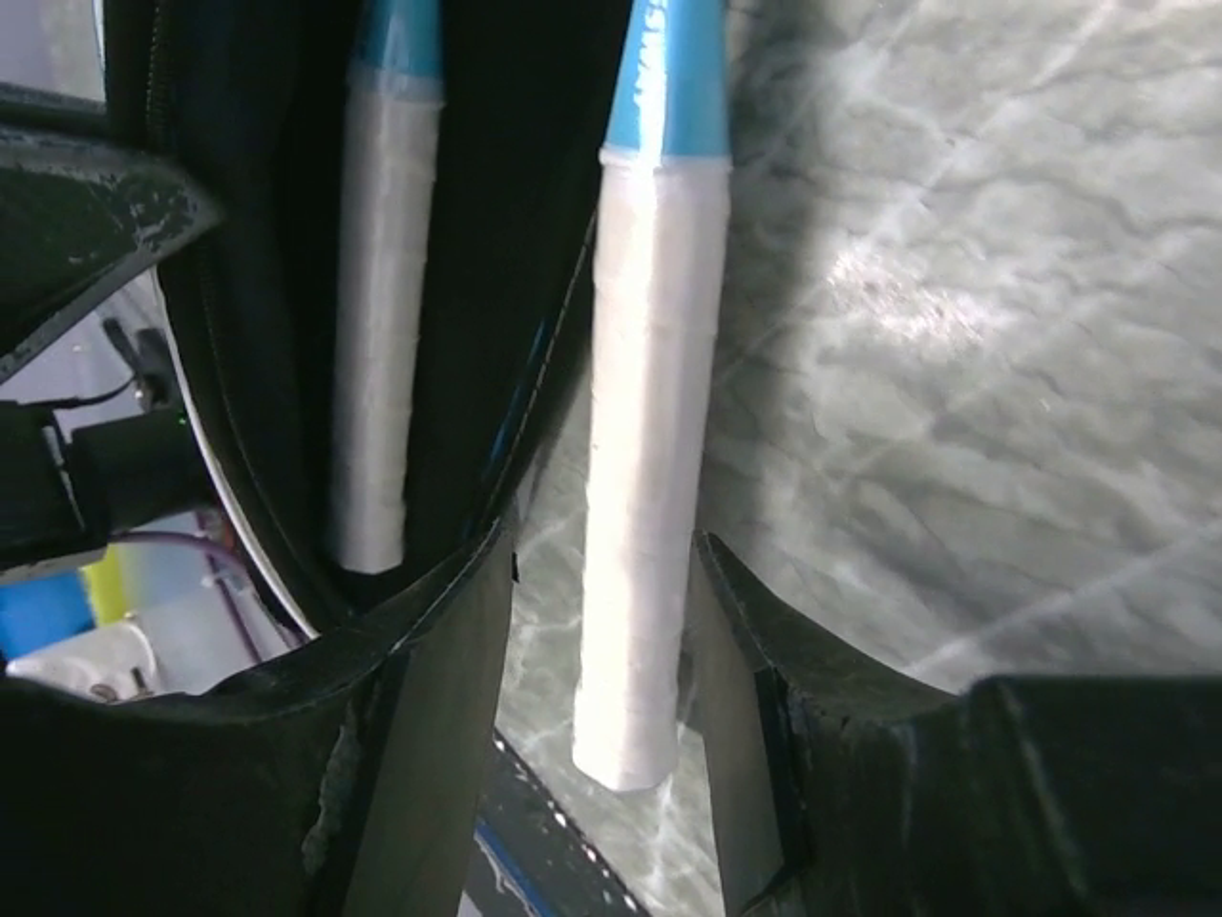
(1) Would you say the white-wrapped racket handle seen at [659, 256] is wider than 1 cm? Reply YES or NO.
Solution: YES
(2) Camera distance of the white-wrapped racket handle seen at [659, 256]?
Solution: 14.1 cm
